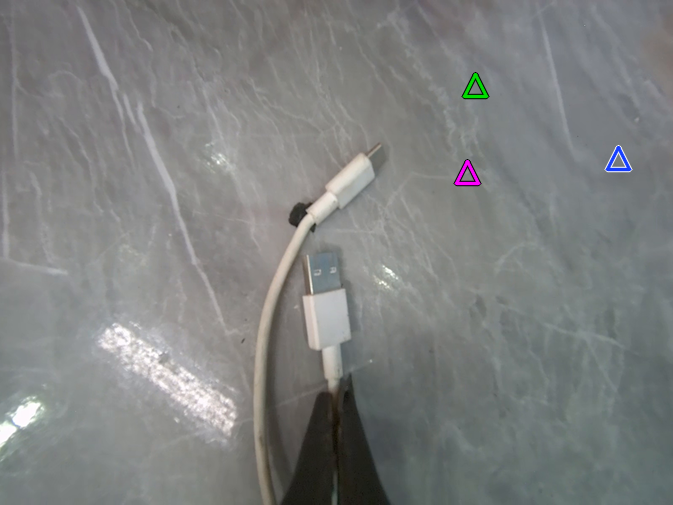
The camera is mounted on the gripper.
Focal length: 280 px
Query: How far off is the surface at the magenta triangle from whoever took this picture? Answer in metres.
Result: Maybe 0.108 m.
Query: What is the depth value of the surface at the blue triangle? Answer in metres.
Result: Estimated at 0.112 m.
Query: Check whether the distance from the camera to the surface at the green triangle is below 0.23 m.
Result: Yes
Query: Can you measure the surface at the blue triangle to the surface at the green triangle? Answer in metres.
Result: My estimate is 0.063 m.
